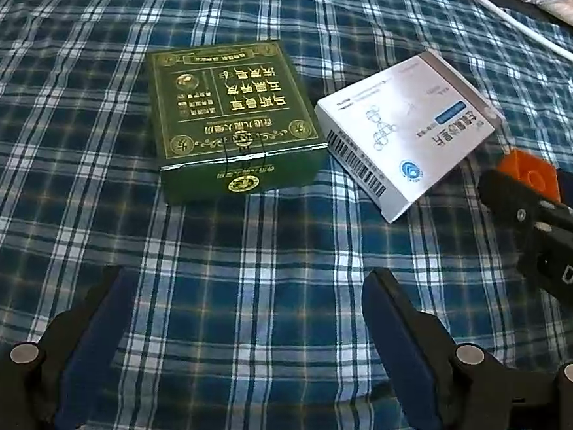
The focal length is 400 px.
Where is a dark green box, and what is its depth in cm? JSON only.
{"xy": [234, 119], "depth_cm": 15.6}
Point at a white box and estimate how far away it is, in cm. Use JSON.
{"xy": [408, 122], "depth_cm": 18.0}
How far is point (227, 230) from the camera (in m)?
0.163
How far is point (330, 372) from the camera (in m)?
0.131
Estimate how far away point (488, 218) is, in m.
0.178
